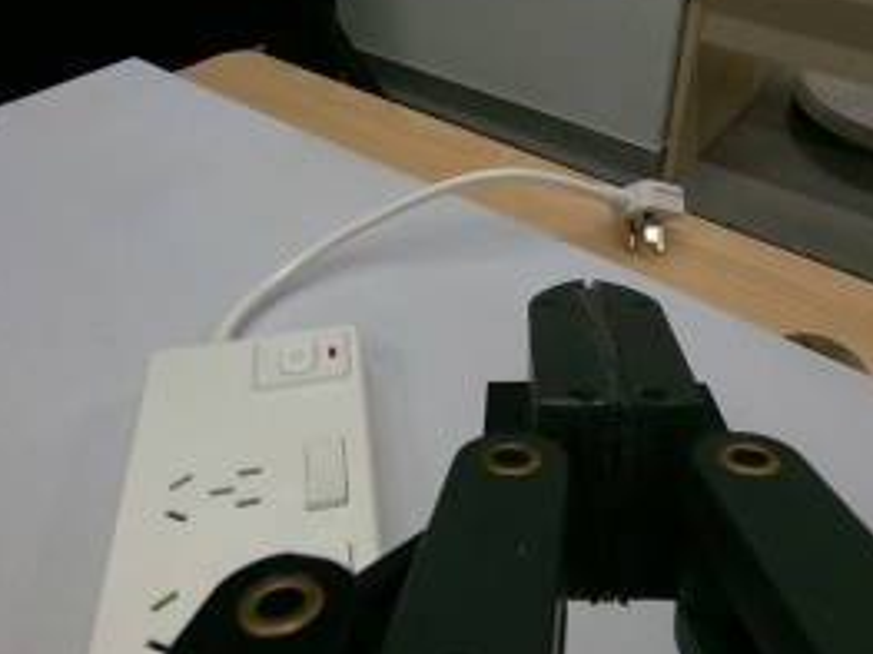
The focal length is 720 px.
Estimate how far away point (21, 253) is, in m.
0.383
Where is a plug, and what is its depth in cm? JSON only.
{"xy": [648, 204], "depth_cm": 40.5}
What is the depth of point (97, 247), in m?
0.387
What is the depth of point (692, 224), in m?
0.451
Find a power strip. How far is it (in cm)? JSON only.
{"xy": [250, 486], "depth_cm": 24.9}
